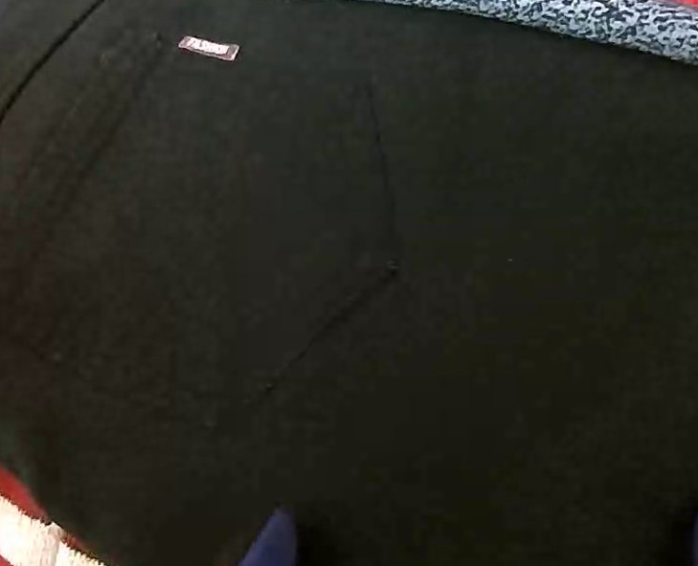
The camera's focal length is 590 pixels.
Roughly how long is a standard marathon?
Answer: About 42.2 kilometres
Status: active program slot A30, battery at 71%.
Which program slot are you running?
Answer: You asked about the active program slot, which is A30.
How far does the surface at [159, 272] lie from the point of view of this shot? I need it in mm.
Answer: Depth: 147 millimetres.
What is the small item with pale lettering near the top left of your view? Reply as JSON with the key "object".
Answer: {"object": "a small red and white label on the dark fabric"}
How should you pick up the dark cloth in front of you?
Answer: Pinch a fold gently and lift slowly.
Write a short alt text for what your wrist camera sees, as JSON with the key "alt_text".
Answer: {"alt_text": "Close-up of dark cloth with a stitched pocket outline, seen from a gripper's camera"}
